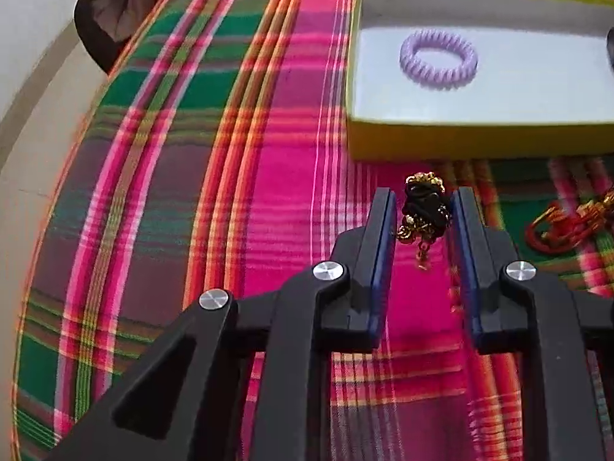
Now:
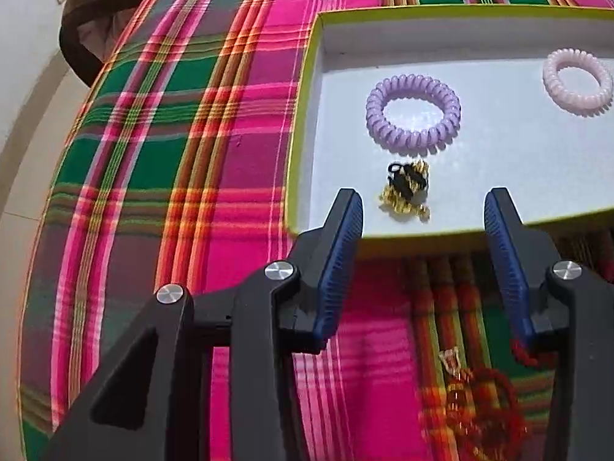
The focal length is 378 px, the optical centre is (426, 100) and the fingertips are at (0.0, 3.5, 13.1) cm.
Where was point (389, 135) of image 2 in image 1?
[420, 72]
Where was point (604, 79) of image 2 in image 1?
[594, 51]
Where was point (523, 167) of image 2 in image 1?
[528, 103]
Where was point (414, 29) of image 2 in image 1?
out of view
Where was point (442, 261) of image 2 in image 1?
[465, 165]
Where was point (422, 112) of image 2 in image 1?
[446, 58]
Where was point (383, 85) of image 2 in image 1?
[413, 37]
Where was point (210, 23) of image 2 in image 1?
out of view
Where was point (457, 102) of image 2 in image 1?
[475, 53]
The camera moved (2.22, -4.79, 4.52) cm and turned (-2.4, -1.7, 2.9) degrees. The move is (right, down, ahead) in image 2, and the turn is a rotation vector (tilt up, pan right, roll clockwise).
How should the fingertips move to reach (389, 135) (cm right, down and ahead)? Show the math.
Match in image 1: (420, 72)
Lens distortion: small
Corrected for the turn = (420, 72) rotated by (2.4, 1.7, -2.9) degrees = (429, 56)
Shift in y = 56 - 135 = -79 px
Pixels from centre = 56 - 100 = -44 px
Depth = (focal length · move down - pixels from centre · move ahead) / shift = (378 · (-4.79) - (-44) · 4.52) / (-79) = (-1810.62 - (-198.88)) / (-79) = -1611.74 / (-79) = 20.4 cm
Right of the camera = (x - centre x) · depth / focal length = (389 - 426) · 20.4 / 378 = -2.0 cm
Down from the camera = (y - centre y) · depth / focal length = (135 - 100) · 20.4 / 378 = 1.9 cm
From the fingertips = (right, down, depth) - fingertips = (-2.0, 1.9, 20.4) - (0.0, 3.5, 13.1) = (-2.0, -1.6, 7.3) cm
Between the fingers? no
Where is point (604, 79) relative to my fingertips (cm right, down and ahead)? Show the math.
Match in image 1: (594, 51)
Lens distortion: too large to triangulate
Depth ≈ 23.9 cm
Right of the camera ≈ 12.2 cm
Down from the camera ≈ -1.5 cm
From the fingertips = (right, down, depth) - fingertips = (12.2, -1.5, 23.9) - (0.0, 3.5, 13.1) = (12.2, -5.0, 10.8) cm
Between the fingers? no
